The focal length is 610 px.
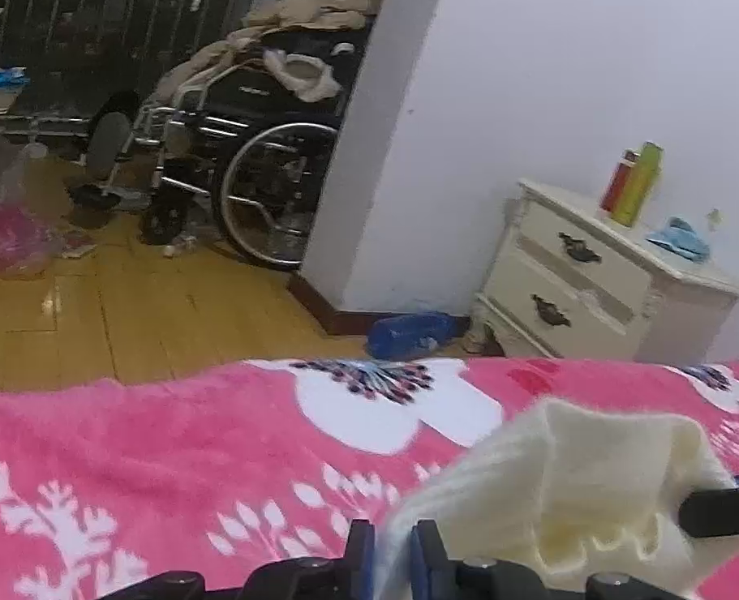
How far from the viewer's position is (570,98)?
4.922ft

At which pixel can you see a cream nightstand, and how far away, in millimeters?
(605, 276), 1351 millimeters

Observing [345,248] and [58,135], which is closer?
[345,248]

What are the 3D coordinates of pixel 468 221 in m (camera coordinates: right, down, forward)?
(0.263, -0.214, 1.610)

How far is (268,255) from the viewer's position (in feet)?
6.206

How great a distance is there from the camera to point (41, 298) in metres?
1.398

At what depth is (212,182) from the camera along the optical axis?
5.879 feet

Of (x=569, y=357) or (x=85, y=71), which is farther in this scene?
(x=85, y=71)

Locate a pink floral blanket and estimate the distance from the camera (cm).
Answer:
[62, 486], 30.5 cm

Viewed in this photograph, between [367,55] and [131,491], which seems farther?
[367,55]

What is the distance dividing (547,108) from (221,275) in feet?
3.428

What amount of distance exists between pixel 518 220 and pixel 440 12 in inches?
23.57

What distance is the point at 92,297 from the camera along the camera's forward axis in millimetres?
1468

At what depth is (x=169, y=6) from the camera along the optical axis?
98.98 inches

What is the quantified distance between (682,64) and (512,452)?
166.1cm

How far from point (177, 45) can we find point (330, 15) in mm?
1303

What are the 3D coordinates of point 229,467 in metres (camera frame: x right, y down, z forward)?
(-0.089, 0.104, 0.366)

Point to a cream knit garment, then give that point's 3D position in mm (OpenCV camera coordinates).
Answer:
(581,486), at (67, 58, 176)

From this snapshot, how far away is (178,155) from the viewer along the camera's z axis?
70.08 inches

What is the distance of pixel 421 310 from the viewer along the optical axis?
1705mm
